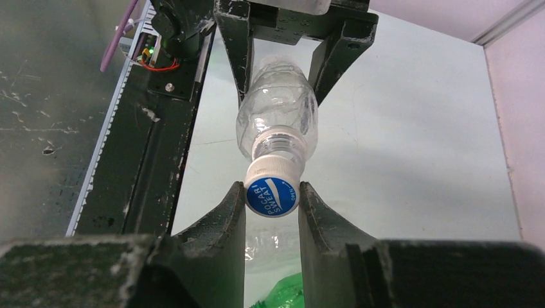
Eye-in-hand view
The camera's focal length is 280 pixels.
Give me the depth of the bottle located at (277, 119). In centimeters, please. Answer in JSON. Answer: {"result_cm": 17.3}
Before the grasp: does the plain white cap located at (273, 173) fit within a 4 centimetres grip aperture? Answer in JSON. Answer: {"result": true}
